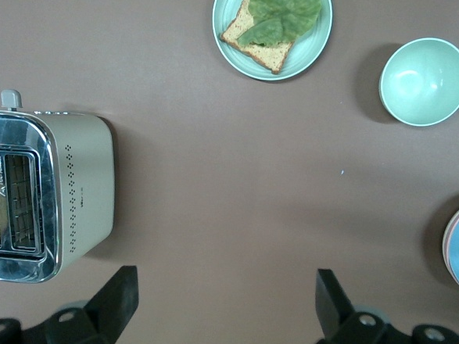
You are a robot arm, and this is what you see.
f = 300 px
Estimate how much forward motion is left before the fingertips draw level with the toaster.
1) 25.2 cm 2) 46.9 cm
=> 1)
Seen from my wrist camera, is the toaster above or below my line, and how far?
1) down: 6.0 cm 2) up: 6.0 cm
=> 2)
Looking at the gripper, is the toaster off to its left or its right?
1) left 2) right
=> 1)
